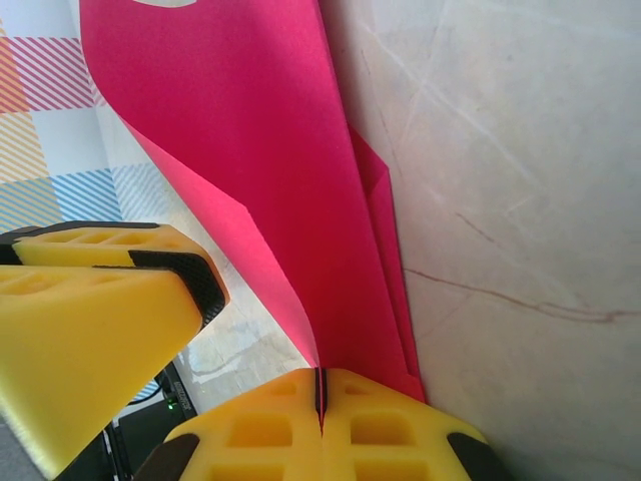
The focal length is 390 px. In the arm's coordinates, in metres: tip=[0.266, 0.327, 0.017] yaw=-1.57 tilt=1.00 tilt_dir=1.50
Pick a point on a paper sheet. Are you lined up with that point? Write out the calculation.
Paper sheet: at (240, 130)
Spot straight below the gripper: (349, 377)
Offset right in the picture ≈ -0.025 m
Offset up in the picture ≈ 0.057 m
Picture right, in the arm's axes = (cos(yaw), sin(yaw)) = (cos(-1.57), sin(-1.57)) = (0.001, -1.000)
Picture up, in the arm's axes = (-sin(yaw), cos(yaw)) = (1.000, 0.001)
Move = offset right × picture right + offset up × picture up = -0.025 × (0.001, -1.000) + 0.057 × (1.000, 0.001) = (0.057, 0.025) m
New position = tip + move = (0.266, 0.327) + (0.057, 0.025) = (0.323, 0.352) m
Distance to move = √(0.057² + 0.025²) = 0.062 m
Lined up (within 0.02 m)? 0.062 ≥ 0.02, so no
